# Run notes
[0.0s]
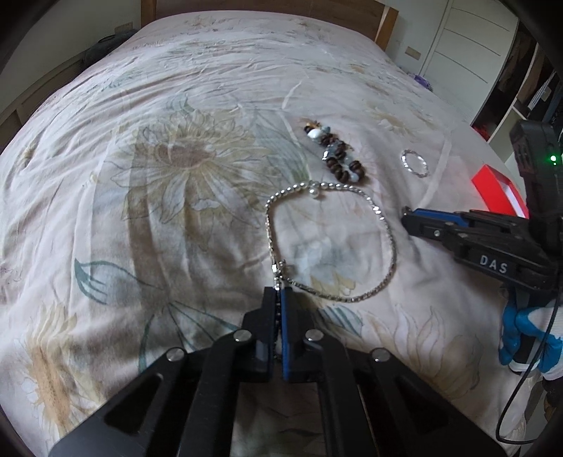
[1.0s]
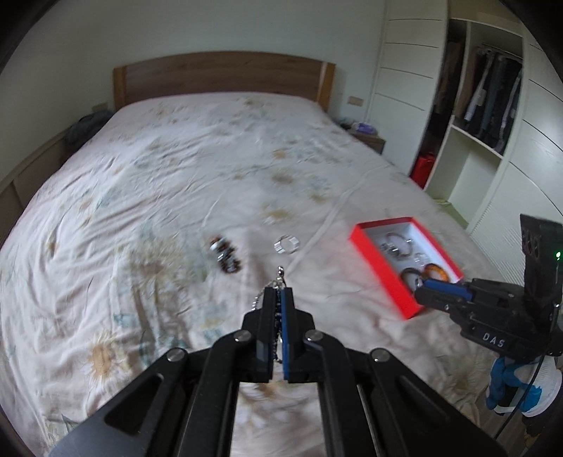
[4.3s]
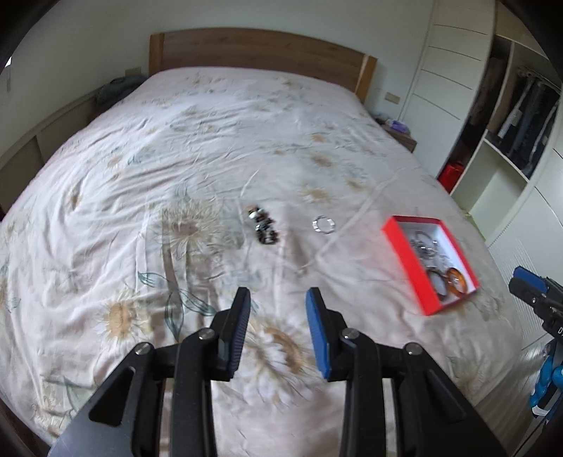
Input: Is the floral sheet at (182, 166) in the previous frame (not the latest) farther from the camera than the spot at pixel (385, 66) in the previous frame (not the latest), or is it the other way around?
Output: the spot at pixel (385, 66) in the previous frame (not the latest)
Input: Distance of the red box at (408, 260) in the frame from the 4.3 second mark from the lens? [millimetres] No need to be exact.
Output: 335 millimeters
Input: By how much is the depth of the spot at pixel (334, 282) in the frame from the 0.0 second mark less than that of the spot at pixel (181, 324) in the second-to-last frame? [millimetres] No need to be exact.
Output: 136 millimeters
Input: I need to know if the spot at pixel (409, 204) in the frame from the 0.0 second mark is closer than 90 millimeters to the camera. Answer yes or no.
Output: no
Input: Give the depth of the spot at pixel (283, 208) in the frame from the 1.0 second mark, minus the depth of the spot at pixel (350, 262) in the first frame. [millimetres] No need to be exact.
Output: 337 millimeters
